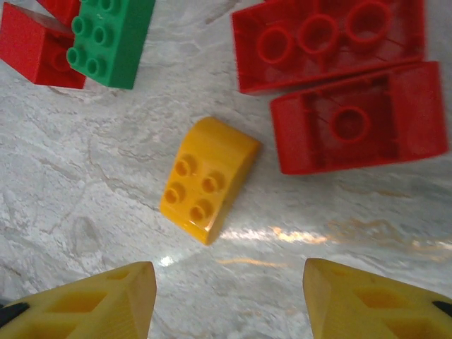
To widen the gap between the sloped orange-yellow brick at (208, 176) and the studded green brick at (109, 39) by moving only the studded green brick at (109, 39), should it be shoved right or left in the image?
Left
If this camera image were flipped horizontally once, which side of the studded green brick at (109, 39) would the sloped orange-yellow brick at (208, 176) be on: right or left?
Left
